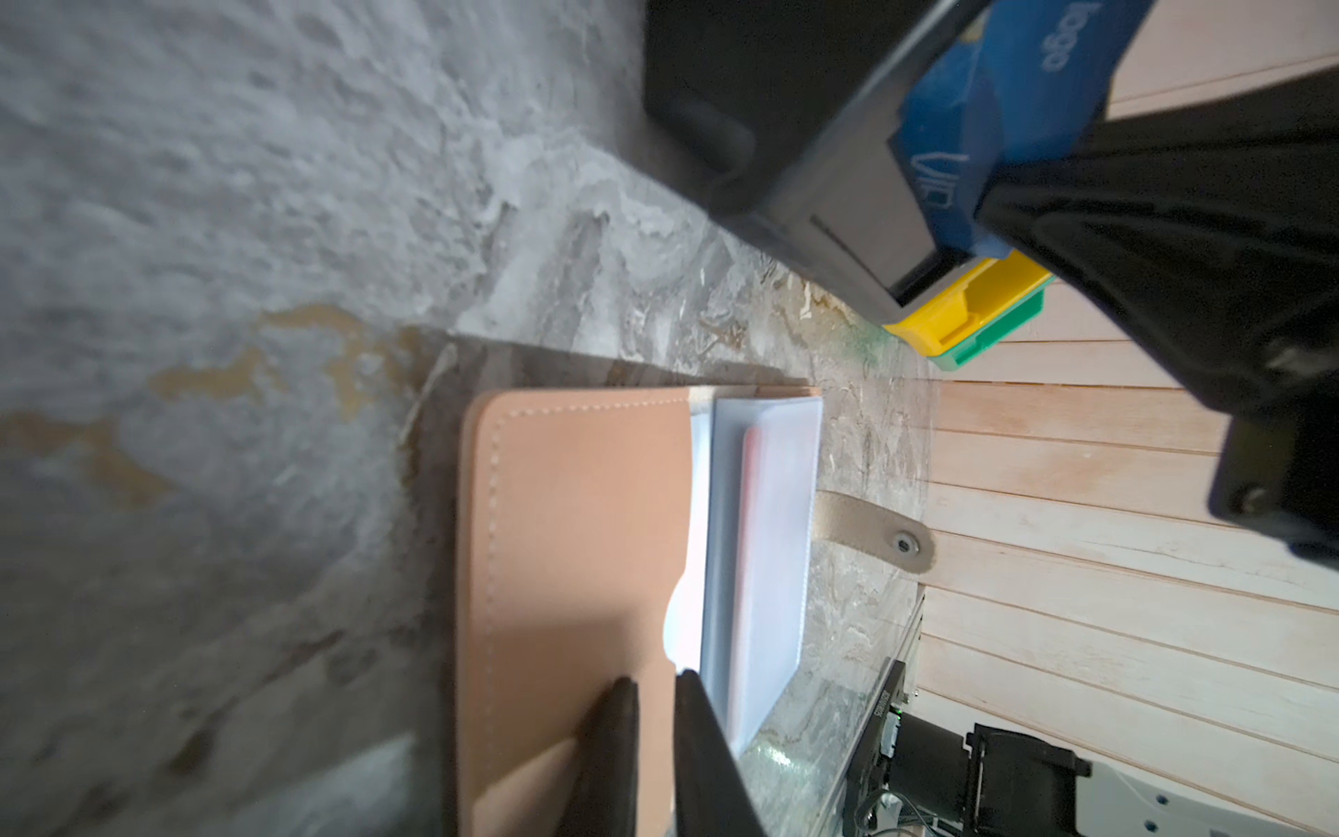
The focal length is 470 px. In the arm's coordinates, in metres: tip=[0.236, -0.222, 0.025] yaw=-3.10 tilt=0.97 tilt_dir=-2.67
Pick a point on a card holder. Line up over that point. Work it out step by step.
Card holder: pixel (565, 522)
Spot straight below the gripper: (597, 676)
Error right in the image ≈ -0.018 m
Error up in the image ≈ 0.039 m
Image right, in the arm's axes = (cos(yaw), sin(yaw)) = (cos(-3.10), sin(-3.10)) = (-0.999, -0.042)
Image up, in the arm's axes = (-sin(yaw), cos(yaw)) = (0.042, -0.999)
Move = error right · image right + error up · image up = -0.018 · (-0.999, -0.042) + 0.039 · (0.042, -0.999) = (0.020, -0.038) m
Target = tip + move = (0.236, -0.222) + (0.020, -0.038) = (0.256, -0.260) m
Distance to move = √(0.020² + (-0.038)²) = 0.043 m
Lined up before moving (within 0.02 m)? 0.043 ≥ 0.02, so no
